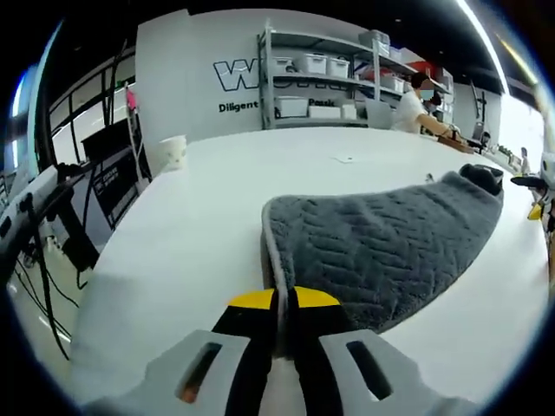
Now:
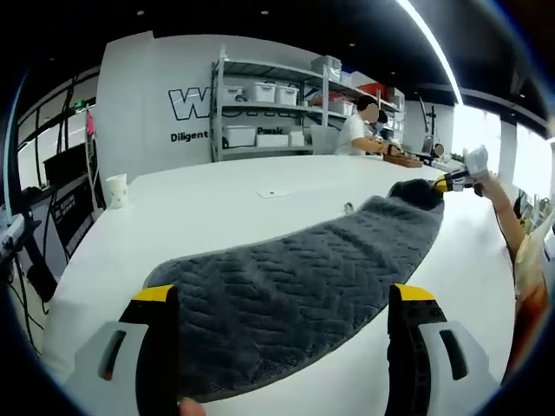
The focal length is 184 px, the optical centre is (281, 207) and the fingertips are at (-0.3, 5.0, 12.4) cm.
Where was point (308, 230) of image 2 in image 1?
[404, 190]
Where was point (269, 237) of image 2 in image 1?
[367, 192]
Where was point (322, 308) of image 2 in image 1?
[434, 252]
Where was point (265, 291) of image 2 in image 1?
[389, 233]
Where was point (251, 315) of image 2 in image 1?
[381, 253]
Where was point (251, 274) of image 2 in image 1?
[372, 218]
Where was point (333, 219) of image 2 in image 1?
[421, 185]
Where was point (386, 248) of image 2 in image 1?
[467, 215]
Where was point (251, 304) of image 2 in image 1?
[380, 243]
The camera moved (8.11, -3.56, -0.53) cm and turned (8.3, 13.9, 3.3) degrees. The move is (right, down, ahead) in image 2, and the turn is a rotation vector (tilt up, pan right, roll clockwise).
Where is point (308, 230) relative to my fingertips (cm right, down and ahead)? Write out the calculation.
In image 1: (404, 190)
Lens distortion: too large to triangulate
Depth: about 28.8 cm
Right of the camera = (x - centre x) * depth / focal length = (308 - 281) * 28.8 / 184 = 4.2 cm
Down from the camera = (y - centre y) * depth / focal length = (230 - 207) * 28.8 / 184 = 3.6 cm
Offset = (right, down, depth) - fingertips = (4.2, 3.6, 28.8) - (-0.3, 5.0, 12.4) = (4.5, -1.4, 16.4) cm
Would closing now pinch that exact spot? no
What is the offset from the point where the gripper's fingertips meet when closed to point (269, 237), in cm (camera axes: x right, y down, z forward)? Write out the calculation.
In image 1: (367, 192)
Lens distortion: too large to triangulate
Depth: about 28.5 cm
Right of the camera = (x - centre x) * depth / focal length = (269 - 281) * 28.5 / 184 = -1.9 cm
Down from the camera = (y - centre y) * depth / focal length = (237 - 207) * 28.5 / 184 = 4.6 cm
Offset = (right, down, depth) - fingertips = (-1.9, 4.6, 28.5) - (-0.3, 5.0, 12.4) = (-1.6, -0.4, 16.1) cm
Would closing now pinch that exact spot? no
